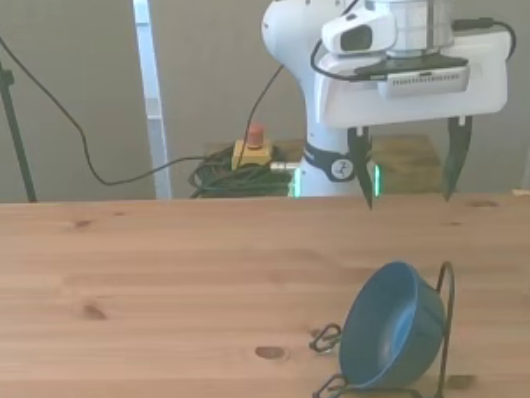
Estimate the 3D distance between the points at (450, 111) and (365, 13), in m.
0.13
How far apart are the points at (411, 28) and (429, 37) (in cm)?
2.0
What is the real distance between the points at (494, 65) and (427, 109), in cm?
7.6
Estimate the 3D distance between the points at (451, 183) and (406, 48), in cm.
17.1
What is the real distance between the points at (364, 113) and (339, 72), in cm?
5.1
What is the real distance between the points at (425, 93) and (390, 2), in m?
0.10
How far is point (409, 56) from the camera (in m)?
0.67
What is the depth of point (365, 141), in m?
0.73
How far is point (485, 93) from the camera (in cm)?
70.1
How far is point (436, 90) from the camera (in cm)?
70.0
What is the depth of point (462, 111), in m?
0.71
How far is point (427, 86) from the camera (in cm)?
69.8
